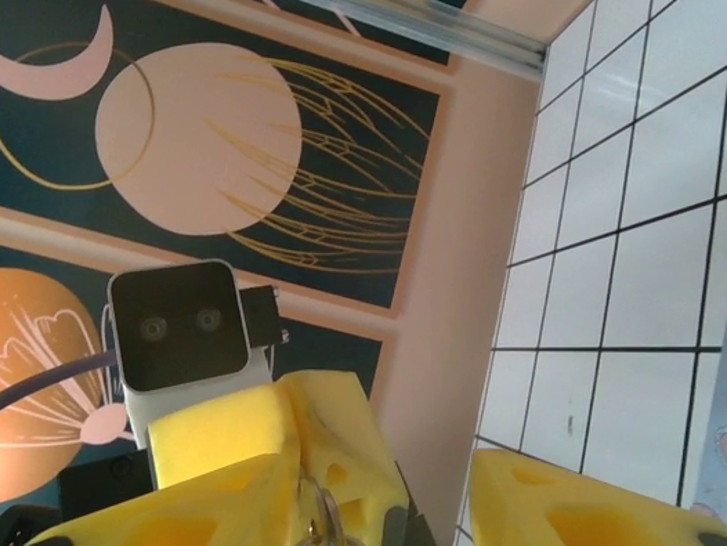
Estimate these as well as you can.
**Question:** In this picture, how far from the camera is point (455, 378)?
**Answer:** 27.6 inches

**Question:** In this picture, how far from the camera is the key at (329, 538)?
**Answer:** 4.2 inches

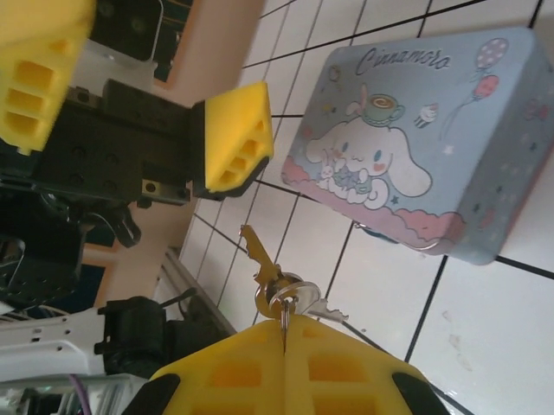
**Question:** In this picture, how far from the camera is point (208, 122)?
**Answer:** 7.7 inches

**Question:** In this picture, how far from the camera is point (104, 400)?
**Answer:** 22.7 inches

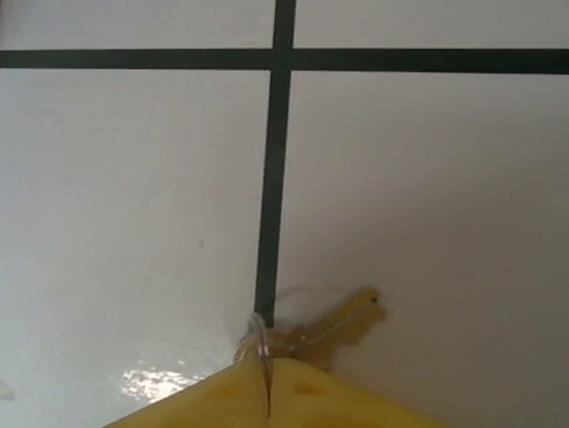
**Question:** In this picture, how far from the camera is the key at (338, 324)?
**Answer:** 3.8 inches

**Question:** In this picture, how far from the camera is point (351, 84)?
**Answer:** 3.7 inches

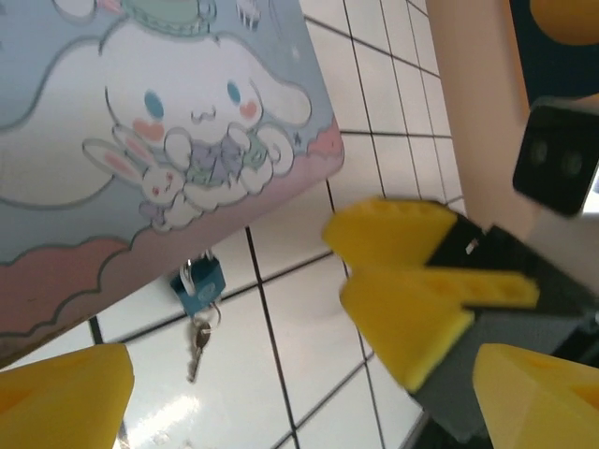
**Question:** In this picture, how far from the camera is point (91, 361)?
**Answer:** 3.1 inches

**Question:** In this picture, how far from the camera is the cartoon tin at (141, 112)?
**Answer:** 4.1 inches

